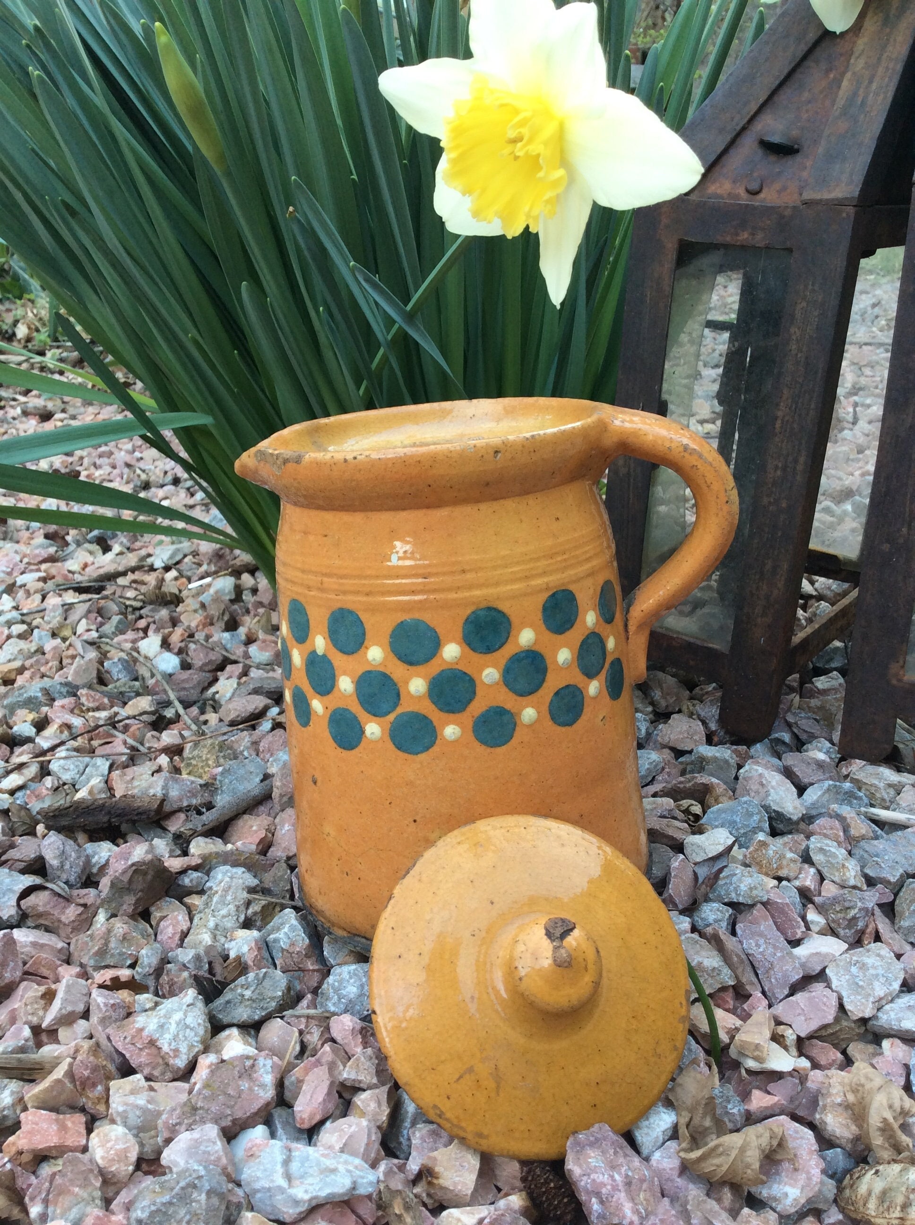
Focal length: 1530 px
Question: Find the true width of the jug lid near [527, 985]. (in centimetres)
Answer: My estimate is 11.3 cm.

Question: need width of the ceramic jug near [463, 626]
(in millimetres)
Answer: I'd say 166 mm.

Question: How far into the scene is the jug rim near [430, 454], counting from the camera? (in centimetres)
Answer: About 52.9 cm from the camera.

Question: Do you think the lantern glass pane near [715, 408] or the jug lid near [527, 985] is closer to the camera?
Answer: The jug lid is closer.

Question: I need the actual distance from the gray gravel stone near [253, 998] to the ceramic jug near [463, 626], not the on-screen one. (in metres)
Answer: It comes to 0.161 m.

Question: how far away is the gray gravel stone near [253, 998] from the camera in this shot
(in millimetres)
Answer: 572 mm or so.

